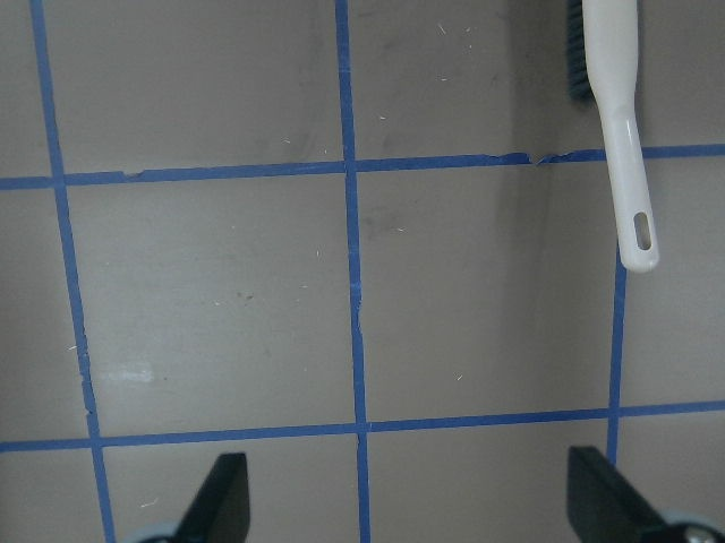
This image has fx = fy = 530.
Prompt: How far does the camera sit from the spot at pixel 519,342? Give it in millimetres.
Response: 479 millimeters.

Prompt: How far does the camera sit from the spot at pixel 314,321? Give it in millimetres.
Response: 469 millimeters.

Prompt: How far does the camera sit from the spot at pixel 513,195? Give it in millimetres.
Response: 453 millimeters.

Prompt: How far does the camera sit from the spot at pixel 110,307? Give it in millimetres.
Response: 460 millimeters.

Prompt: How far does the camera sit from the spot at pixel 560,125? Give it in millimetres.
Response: 443 millimeters.

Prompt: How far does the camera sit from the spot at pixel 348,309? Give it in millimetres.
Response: 468 millimeters.

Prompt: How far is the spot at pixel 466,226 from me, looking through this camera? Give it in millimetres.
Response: 457 millimeters.

